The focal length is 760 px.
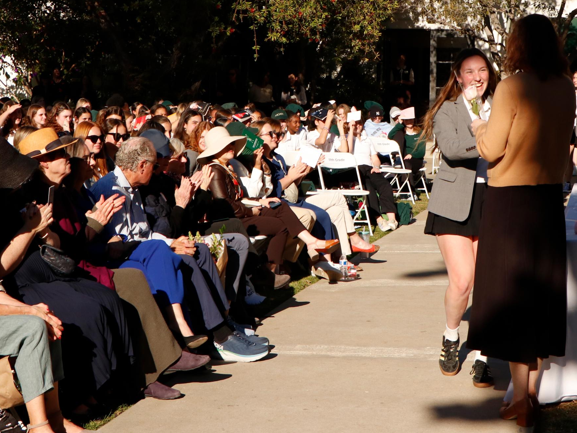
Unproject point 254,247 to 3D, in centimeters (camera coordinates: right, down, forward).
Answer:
(-30, 27, 662)

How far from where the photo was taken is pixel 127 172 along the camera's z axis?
17.5ft

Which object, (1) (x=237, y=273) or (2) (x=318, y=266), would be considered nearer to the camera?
(1) (x=237, y=273)

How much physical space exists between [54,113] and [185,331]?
5464 mm

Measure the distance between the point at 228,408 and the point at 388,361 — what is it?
128cm

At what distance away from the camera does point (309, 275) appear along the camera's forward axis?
313 inches

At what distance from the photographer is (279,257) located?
7024 millimetres

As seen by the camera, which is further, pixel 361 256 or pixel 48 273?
pixel 361 256

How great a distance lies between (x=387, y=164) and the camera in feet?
43.5

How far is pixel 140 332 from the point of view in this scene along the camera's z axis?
4384 millimetres

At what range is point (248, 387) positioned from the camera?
458 cm

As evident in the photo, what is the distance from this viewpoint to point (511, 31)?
4.06 m

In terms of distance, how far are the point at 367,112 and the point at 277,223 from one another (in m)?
12.4

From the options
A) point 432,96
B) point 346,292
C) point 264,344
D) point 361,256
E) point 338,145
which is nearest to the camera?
point 264,344

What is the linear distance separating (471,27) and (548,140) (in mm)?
18417

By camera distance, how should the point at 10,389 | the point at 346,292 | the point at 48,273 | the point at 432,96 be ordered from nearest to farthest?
the point at 10,389 < the point at 48,273 < the point at 346,292 < the point at 432,96

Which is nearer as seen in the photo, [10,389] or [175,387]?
[10,389]

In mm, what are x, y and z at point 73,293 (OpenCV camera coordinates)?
(-1157, 415, 4057)

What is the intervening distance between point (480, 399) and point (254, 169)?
3.87 meters

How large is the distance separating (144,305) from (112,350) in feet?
1.47

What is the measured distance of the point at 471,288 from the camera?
4.44m

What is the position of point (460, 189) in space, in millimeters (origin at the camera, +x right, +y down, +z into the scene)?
(1012, -157, 4485)

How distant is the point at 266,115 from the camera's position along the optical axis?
16428 millimetres
